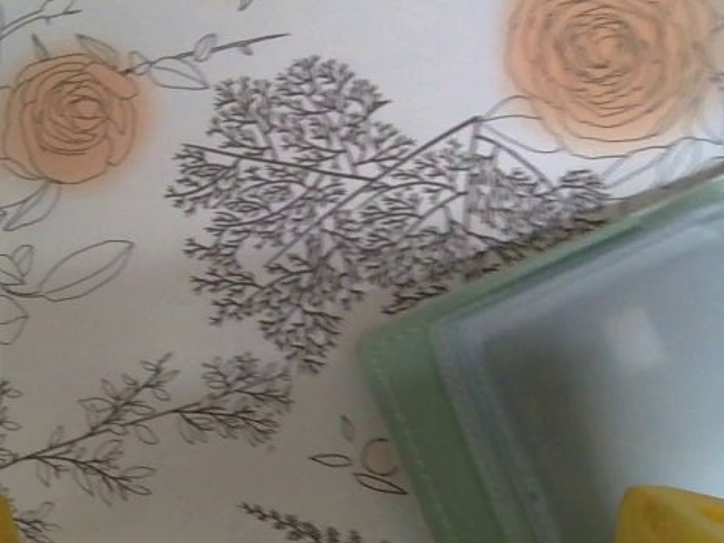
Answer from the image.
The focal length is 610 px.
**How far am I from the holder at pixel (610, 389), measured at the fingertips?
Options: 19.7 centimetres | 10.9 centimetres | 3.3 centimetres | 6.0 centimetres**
6.0 centimetres

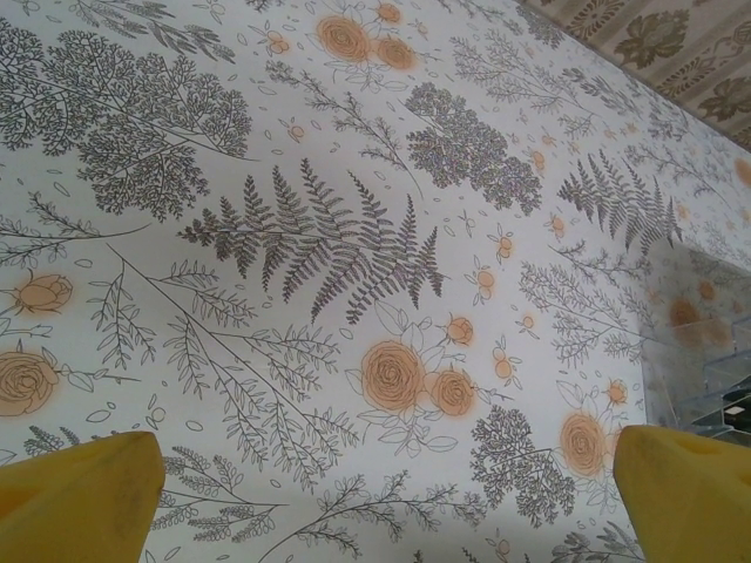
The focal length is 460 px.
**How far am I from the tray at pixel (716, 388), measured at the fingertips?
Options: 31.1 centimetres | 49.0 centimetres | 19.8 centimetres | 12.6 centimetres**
31.1 centimetres

